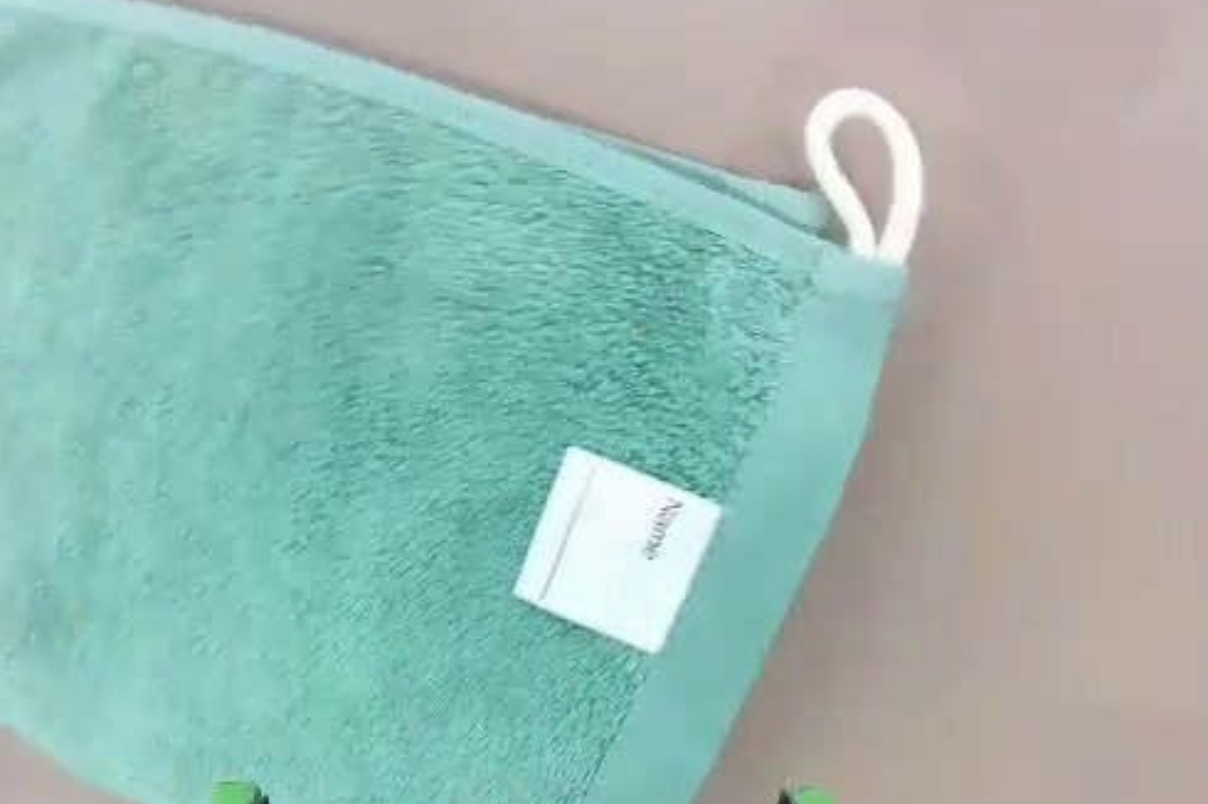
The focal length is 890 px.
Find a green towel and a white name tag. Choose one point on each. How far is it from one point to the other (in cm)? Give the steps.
Green towel: pixel (186, 346), depth ≈ 18.0 cm
White name tag: pixel (622, 538), depth ≈ 17.7 cm
Difference across the image ≈ 10.1 cm
Depth difference = 18.0 − 17.7 = 0.3 cm
Straight-line distance = √(difference across the image² + depth difference²) = √(10.1² + 0.3²) = 10.1 cm
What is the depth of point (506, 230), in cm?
16.7
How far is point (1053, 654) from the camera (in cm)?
17.2
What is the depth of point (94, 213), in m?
0.175
